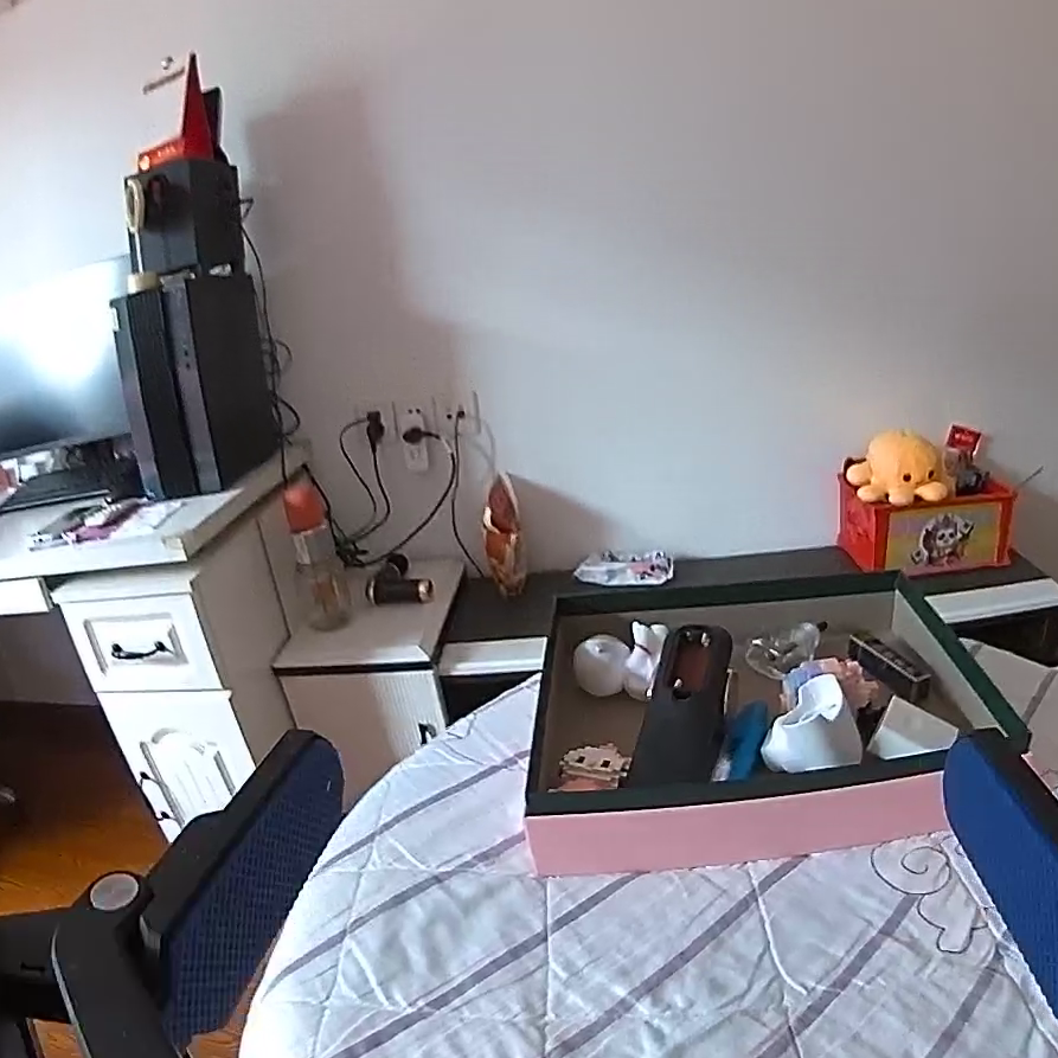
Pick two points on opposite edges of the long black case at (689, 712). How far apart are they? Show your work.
Real size ≈ 5.0 cm
Endpoints: (648, 701), (727, 724)
Apparent size = √((727 − 648)² + (724 − 701)²) = 82 px
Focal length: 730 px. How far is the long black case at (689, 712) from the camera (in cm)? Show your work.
Depth = focal length × real size ÷ apparent size = 730 × 5.0 ÷ 82 = 44.5 cm
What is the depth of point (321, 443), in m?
1.391
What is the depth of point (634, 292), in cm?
135.8
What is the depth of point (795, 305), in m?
1.387
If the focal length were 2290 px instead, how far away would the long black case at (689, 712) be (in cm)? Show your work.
Depth = focal length × real size ÷ apparent size = 2290 × 5.0 ÷ 82 = 139.6 cm
